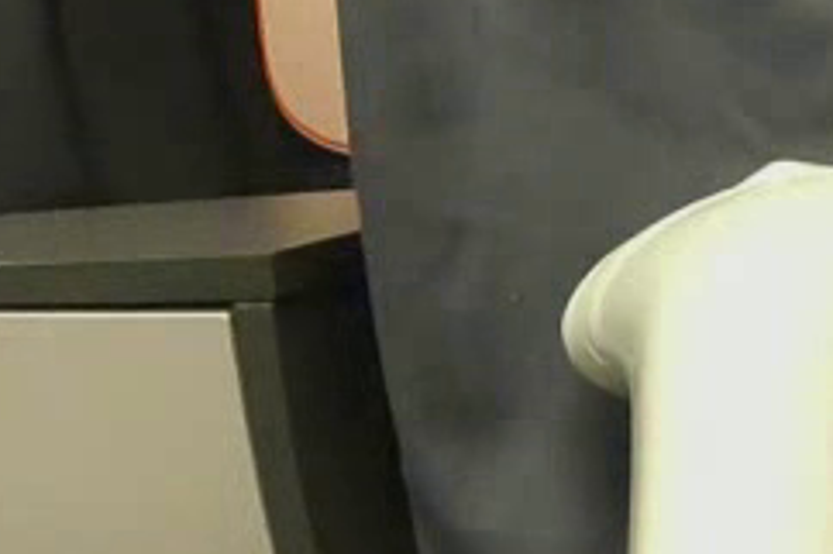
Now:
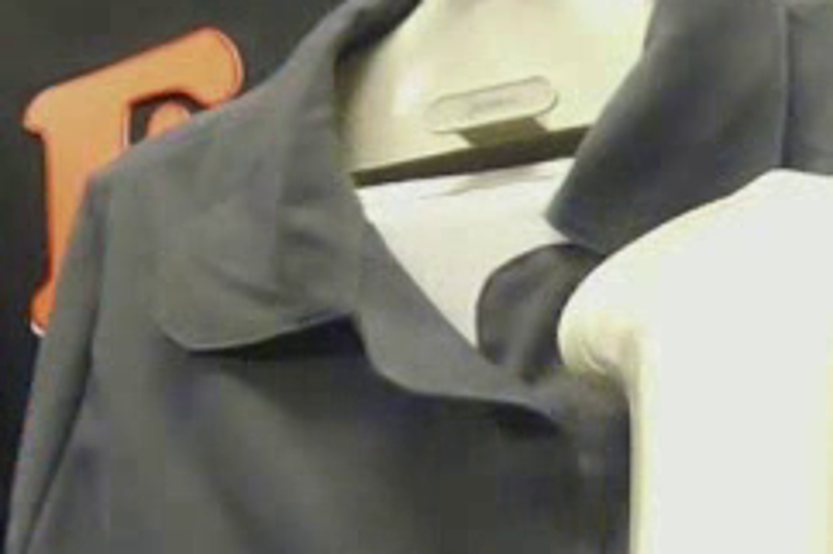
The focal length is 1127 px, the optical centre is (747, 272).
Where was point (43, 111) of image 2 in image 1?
out of view
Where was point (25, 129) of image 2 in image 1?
out of view
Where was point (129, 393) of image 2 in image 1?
out of view
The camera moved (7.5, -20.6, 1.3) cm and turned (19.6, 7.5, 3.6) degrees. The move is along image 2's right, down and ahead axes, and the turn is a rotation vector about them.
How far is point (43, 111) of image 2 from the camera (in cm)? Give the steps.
Match in image 1: out of view, so can't triangulate
Depth ~ 107.8 cm
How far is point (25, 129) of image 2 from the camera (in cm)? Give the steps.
Match in image 1: out of view, so can't triangulate
Depth ~ 107.8 cm
